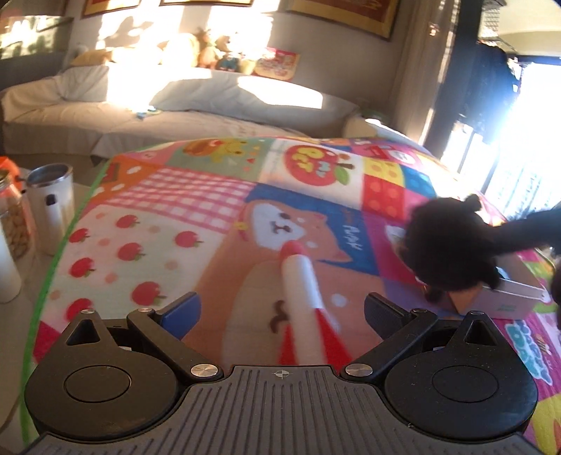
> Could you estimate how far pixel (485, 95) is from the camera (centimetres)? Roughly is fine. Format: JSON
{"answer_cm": 134}
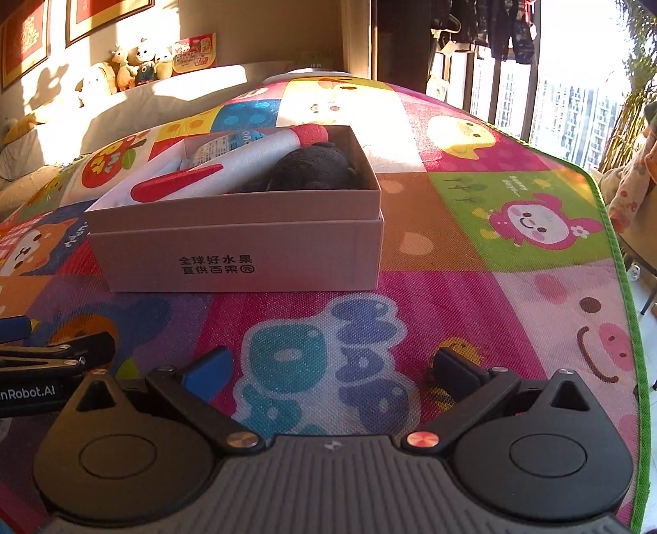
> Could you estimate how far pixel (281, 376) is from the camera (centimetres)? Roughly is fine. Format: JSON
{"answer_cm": 15}
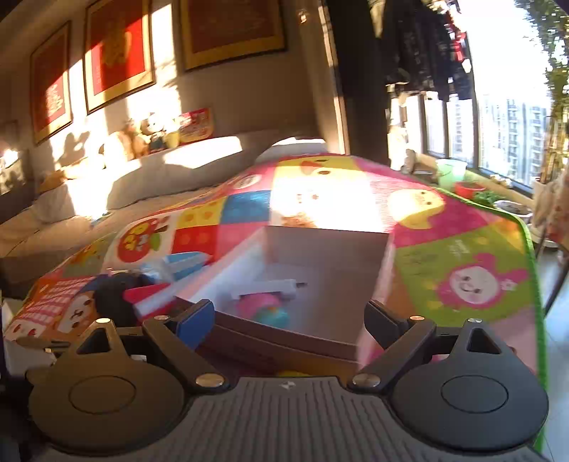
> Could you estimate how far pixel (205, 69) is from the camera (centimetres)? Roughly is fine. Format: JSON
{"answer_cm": 139}
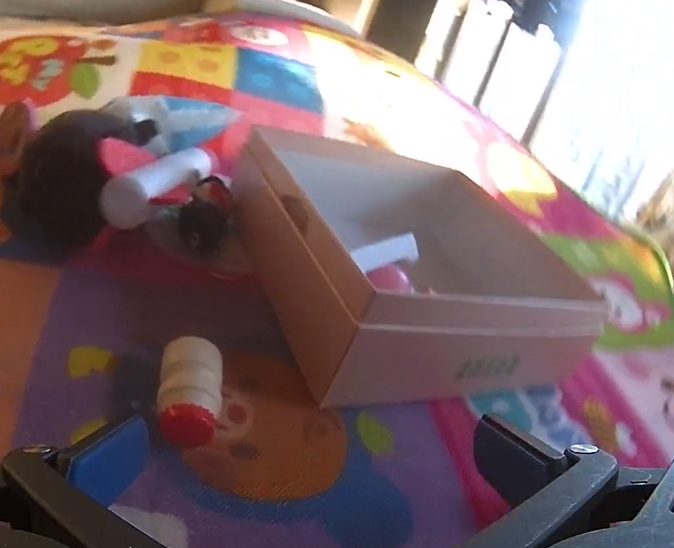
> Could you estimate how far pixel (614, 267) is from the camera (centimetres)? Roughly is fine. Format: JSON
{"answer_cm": 54}
